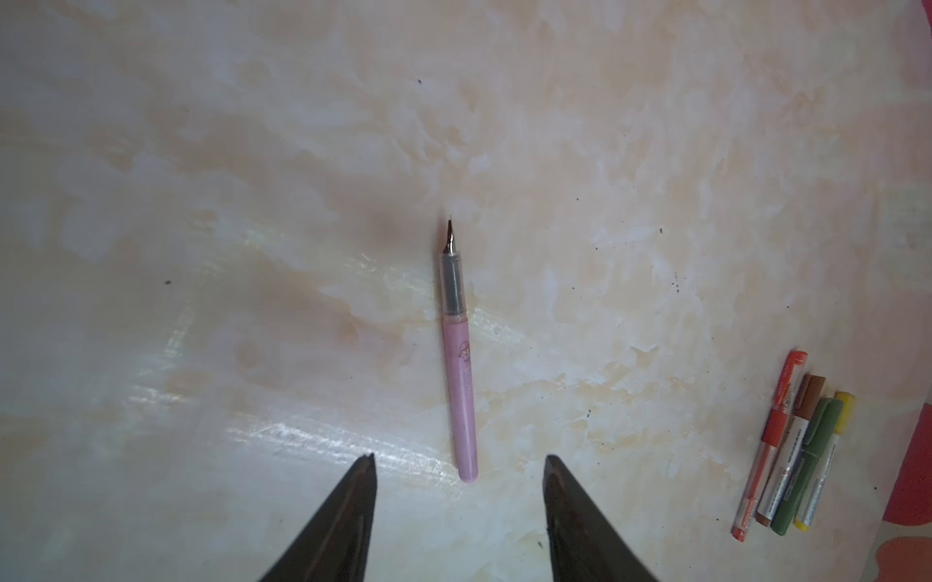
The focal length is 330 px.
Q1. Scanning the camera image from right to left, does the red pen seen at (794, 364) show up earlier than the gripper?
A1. yes

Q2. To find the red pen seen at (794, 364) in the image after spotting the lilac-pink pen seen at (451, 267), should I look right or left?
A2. right

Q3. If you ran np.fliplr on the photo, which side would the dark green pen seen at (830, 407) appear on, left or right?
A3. left

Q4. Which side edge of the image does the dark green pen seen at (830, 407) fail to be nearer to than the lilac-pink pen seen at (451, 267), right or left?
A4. left

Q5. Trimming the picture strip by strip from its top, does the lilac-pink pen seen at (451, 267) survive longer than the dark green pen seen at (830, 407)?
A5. no

